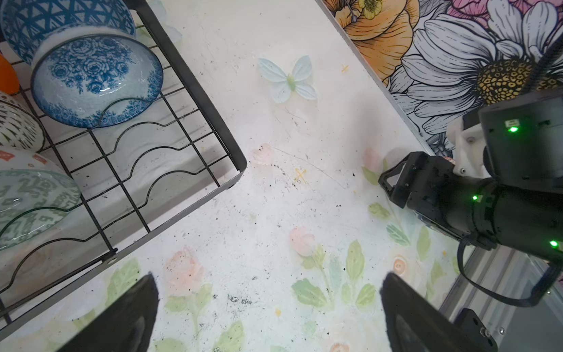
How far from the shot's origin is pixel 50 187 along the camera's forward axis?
0.230 m

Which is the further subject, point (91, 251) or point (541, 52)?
point (541, 52)

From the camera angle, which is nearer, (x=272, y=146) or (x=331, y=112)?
(x=272, y=146)

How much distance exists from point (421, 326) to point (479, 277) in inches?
18.53

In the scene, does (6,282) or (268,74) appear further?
(268,74)

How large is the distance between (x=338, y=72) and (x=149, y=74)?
1.067ft

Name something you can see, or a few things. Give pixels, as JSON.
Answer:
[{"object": "black wire dish rack", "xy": [198, 91]}]

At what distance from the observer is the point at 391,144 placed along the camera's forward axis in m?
0.432

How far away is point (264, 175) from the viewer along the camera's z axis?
33.8 centimetres

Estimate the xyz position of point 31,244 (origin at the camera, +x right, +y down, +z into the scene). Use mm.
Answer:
(-260, 67, 232)

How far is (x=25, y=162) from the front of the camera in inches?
6.83

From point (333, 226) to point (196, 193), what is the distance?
0.206 meters

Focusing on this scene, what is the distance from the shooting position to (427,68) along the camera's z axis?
0.450 metres

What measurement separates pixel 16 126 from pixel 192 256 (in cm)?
20.9

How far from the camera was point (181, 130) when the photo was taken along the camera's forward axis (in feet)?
1.023

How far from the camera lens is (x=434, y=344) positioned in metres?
0.075

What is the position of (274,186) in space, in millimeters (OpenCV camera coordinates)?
(-11, 13, 339)

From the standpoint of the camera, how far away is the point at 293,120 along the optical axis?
37.6 centimetres
